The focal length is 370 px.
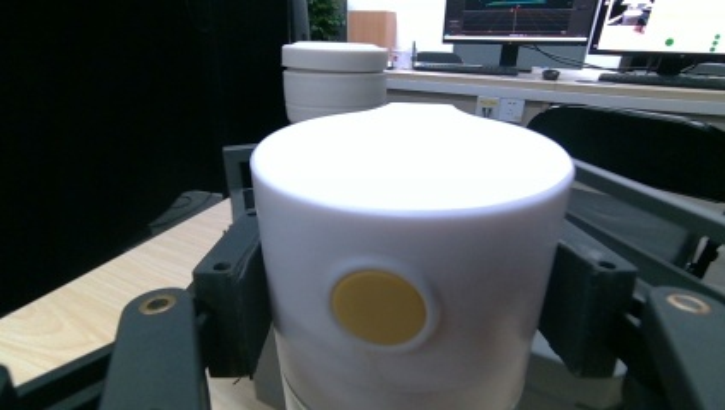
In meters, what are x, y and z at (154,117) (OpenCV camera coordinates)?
(-0.799, -0.347, 1.432)

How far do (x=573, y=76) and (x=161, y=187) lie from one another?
1.746 meters

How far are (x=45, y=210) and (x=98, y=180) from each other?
7.25 inches

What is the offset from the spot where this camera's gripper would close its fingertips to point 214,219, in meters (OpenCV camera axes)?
(-0.248, 0.013, 0.493)

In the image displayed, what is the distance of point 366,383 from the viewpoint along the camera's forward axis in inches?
2.71

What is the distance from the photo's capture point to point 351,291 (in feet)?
0.199

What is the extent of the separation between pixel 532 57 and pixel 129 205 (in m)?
1.871

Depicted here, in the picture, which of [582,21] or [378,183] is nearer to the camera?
[378,183]

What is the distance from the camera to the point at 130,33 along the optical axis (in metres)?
1.295

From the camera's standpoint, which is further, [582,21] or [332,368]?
[582,21]

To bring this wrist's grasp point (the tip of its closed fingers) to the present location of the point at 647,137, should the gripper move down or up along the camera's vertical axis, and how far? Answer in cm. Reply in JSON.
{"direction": "up", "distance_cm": 15.9}

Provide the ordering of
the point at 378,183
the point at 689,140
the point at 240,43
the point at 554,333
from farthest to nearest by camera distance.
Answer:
the point at 240,43, the point at 689,140, the point at 554,333, the point at 378,183

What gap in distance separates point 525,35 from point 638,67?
47.4 centimetres

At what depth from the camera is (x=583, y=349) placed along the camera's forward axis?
7.2 cm

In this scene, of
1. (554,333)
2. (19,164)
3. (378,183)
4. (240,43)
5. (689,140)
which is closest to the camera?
(378,183)

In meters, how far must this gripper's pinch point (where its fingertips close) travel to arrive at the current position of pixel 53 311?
0.451

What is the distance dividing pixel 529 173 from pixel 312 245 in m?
0.039

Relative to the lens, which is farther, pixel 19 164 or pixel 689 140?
pixel 19 164

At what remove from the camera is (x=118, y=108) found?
4.251 ft

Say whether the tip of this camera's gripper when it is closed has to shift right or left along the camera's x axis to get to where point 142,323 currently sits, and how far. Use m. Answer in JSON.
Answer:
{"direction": "left", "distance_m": 0.045}

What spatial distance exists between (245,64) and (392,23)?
2895mm

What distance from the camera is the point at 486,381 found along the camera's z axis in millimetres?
71

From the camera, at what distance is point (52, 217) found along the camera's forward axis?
1.144 meters

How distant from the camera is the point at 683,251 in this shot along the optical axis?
0.945 meters

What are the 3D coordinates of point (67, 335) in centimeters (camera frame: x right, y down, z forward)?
(-28.9, 12.8, 36.3)

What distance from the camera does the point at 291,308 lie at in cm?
7.2

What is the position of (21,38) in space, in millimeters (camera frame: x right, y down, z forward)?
(-933, -463, 1018)
